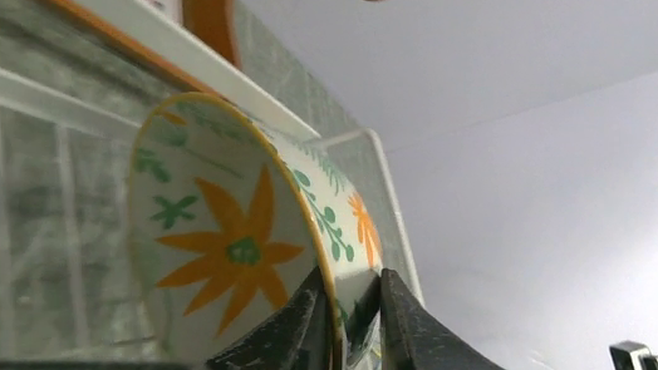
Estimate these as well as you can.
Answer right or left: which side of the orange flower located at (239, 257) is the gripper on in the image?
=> right
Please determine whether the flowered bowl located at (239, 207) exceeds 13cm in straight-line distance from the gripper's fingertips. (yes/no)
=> no
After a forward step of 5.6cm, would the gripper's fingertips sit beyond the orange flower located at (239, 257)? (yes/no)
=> yes
